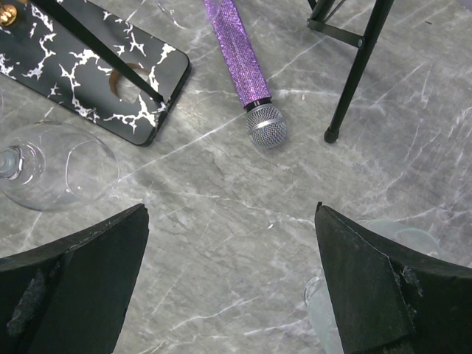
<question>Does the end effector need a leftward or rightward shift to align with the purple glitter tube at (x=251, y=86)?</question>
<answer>Right</answer>
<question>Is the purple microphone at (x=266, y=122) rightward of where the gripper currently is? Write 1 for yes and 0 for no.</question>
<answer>1</answer>
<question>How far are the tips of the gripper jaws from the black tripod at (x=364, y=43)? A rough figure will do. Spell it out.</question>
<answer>Twenty-one centimetres</answer>
